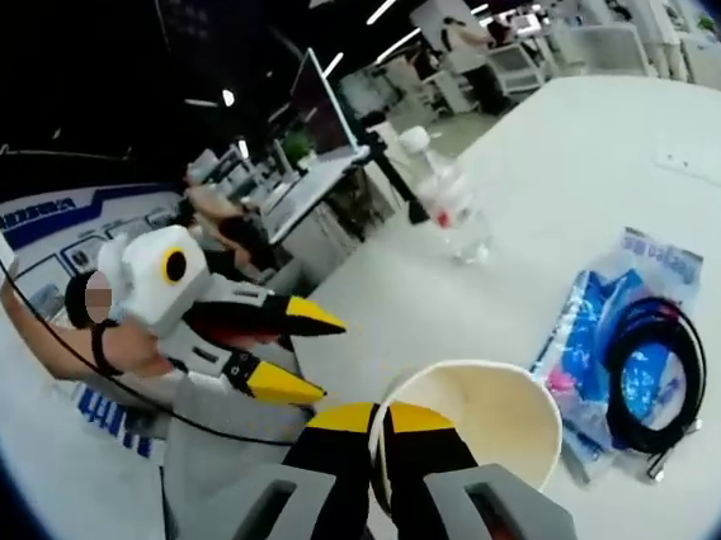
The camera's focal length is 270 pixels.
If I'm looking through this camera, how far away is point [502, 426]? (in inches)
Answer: Estimated at 4.1 inches.
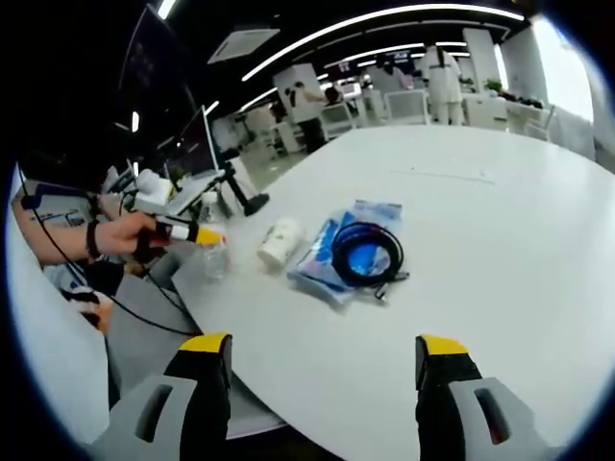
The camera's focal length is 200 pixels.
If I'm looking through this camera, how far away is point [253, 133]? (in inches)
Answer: Estimated at 175.5 inches.
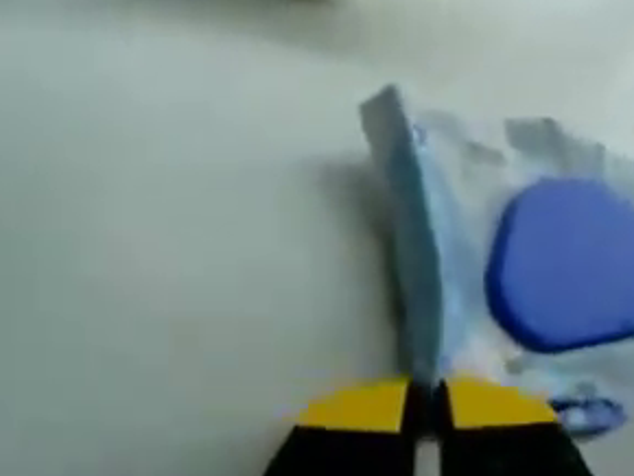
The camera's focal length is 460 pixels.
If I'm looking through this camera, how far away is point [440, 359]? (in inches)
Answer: Estimated at 5.2 inches.
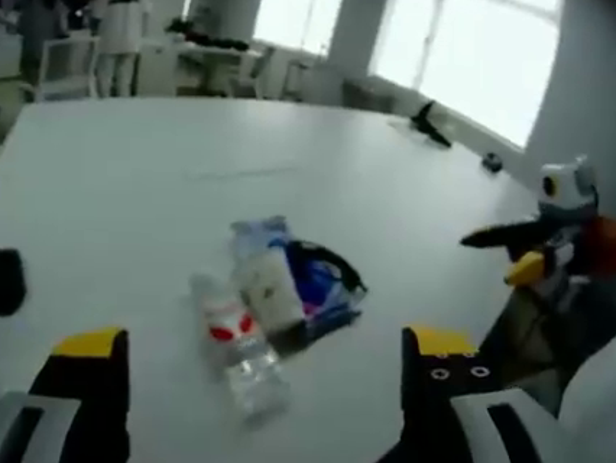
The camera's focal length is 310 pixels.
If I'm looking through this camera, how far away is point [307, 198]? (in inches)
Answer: Estimated at 25.3 inches.
